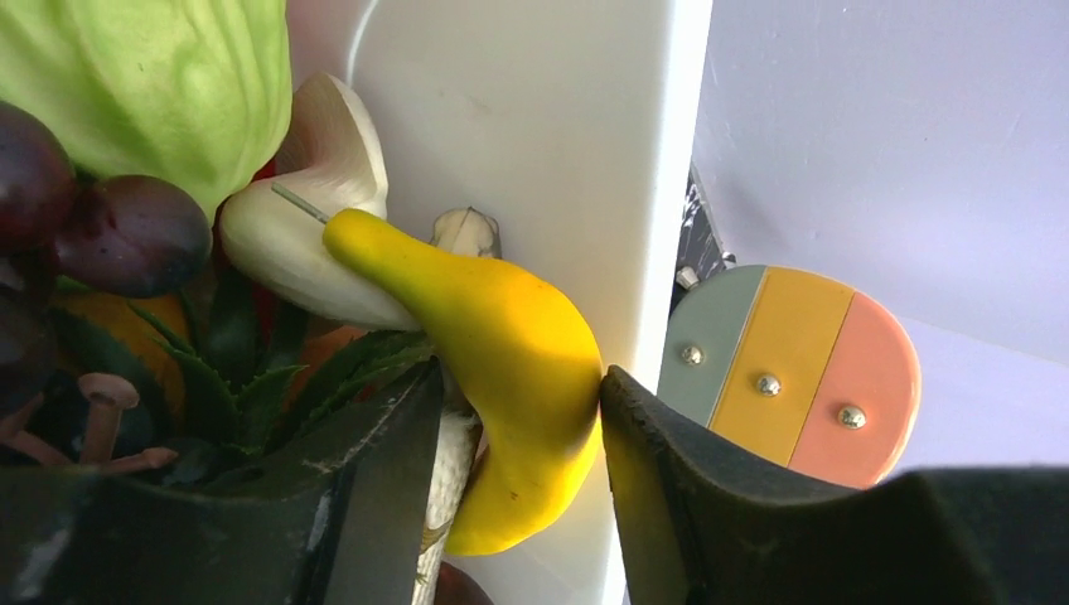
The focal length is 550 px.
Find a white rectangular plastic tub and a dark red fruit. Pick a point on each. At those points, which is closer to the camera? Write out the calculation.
White rectangular plastic tub: at (528, 95), depth ≈ 14.5 cm
Dark red fruit: at (38, 188), depth ≈ 7.1 cm
Comparison: 7.1 < 14.5
Closer: dark red fruit
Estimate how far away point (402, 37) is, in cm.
16.0
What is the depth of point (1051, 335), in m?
0.592
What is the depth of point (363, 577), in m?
0.081
